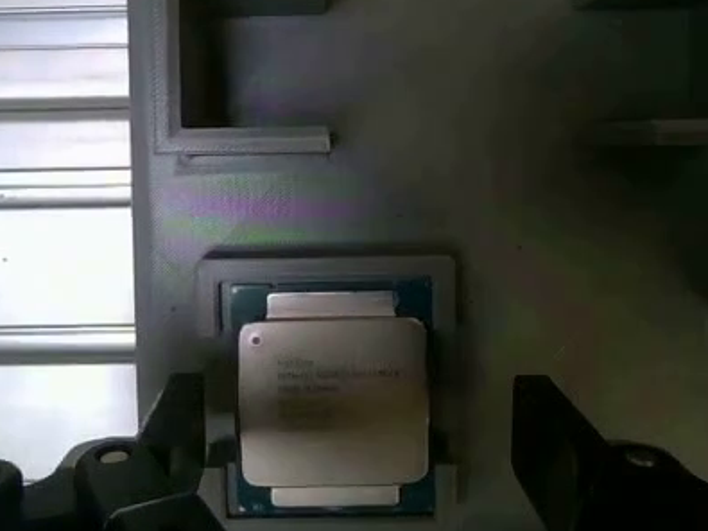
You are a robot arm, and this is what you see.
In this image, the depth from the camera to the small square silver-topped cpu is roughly 154mm.
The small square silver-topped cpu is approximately 41mm in width.
